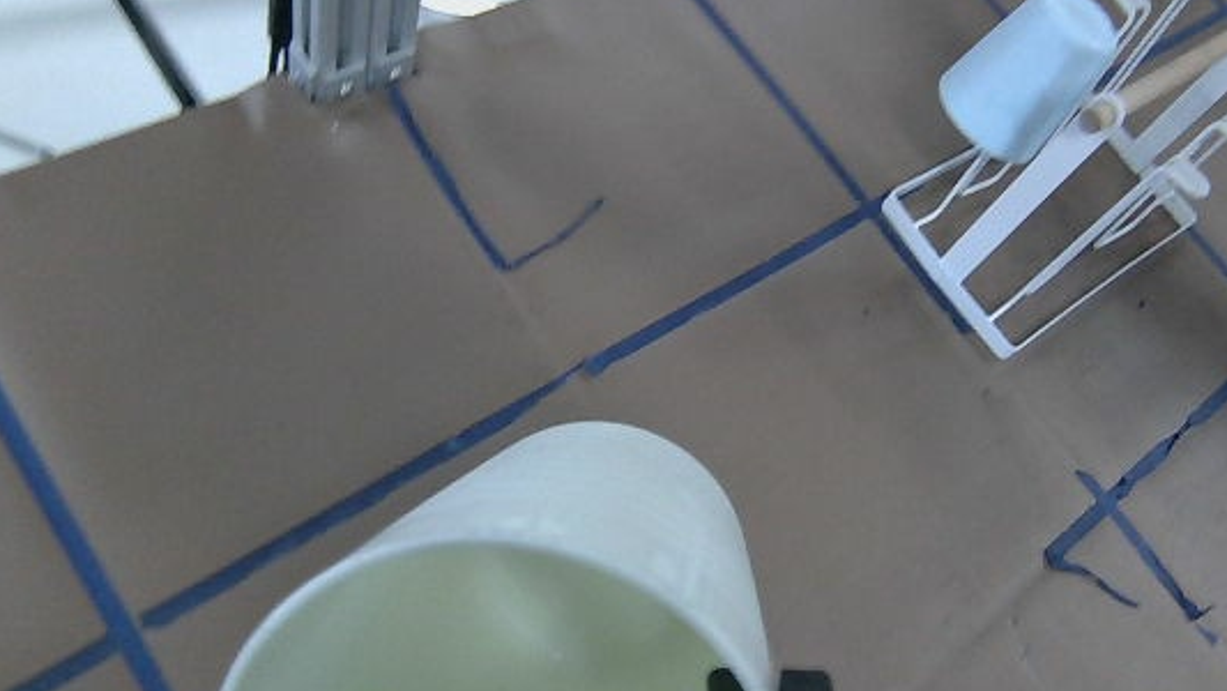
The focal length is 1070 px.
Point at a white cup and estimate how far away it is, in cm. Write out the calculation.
Location: (1025, 77)
Endpoints: (992, 30), (1072, 110)
Size in the image = √((1072 − 992)² + (110 − 30)²) = 113 px
True size ≈ 6.3 cm
Distance from the camera = focal length × true size / size in the image = 1070 × 6.3 / 113 = 59.7 cm
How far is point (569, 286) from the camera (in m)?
0.646
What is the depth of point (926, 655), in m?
0.581
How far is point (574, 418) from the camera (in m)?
0.601
